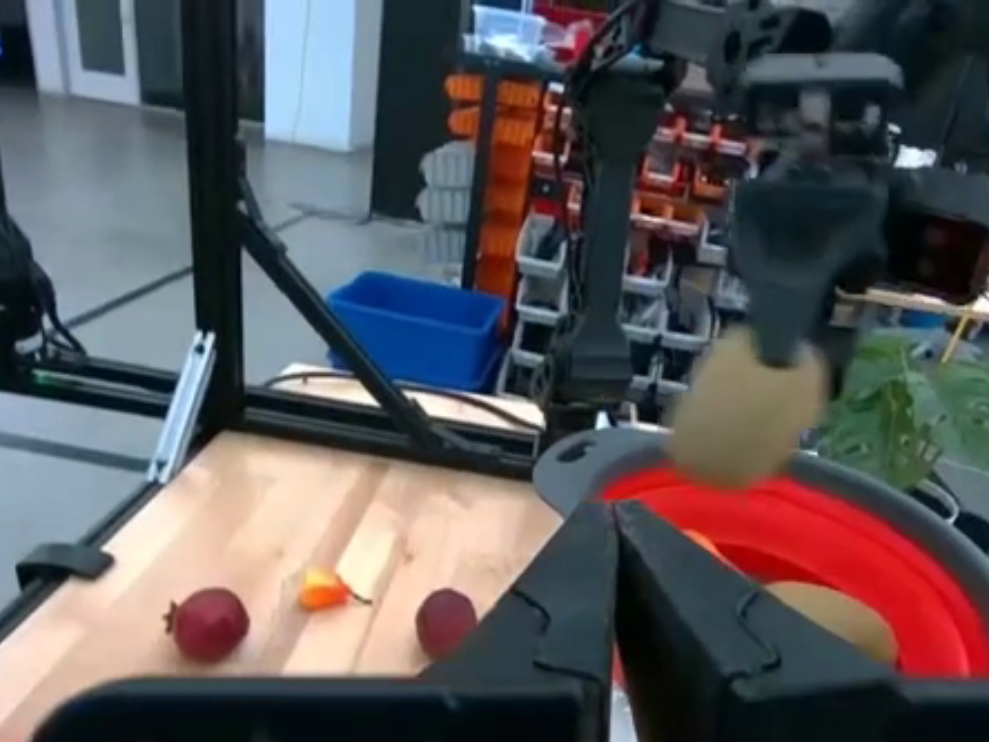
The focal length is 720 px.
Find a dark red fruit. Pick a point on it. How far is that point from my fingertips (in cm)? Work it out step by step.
Where the fingertips would meet: at (606, 528), depth ≈ 10.9 cm
Dark red fruit: at (208, 622), depth ≈ 47.4 cm
Forward = object depth - fingertip depth = 47.4 - 10.9 = 36.5 cm
Right of the fingertips ≈ -22.8 cm
Down from the fingertips ≈ 12.5 cm
Straight-line distance = sqrt(forward^2 + right^2 + down^2) = sqrt(36.5^2 + (-22.8)^2 + 12.5^2) = 44.8 cm
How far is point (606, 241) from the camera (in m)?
0.660
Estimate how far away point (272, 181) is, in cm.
514.1
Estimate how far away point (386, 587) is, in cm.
58.2
